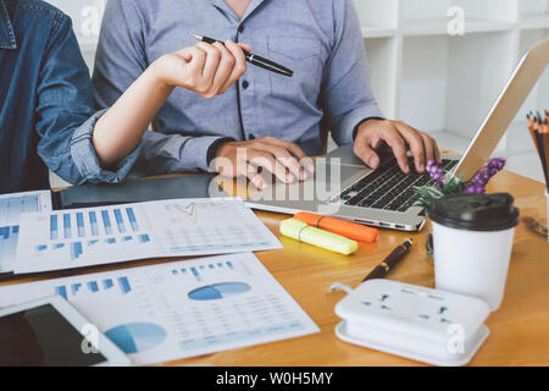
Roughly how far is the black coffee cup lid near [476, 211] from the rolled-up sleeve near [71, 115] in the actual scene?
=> 73.4 cm
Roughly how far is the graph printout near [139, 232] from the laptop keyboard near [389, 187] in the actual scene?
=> 35.6 cm
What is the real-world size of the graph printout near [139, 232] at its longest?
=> 29.2 cm
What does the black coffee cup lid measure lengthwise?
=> 9.0 cm
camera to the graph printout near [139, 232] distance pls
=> 110.0 cm
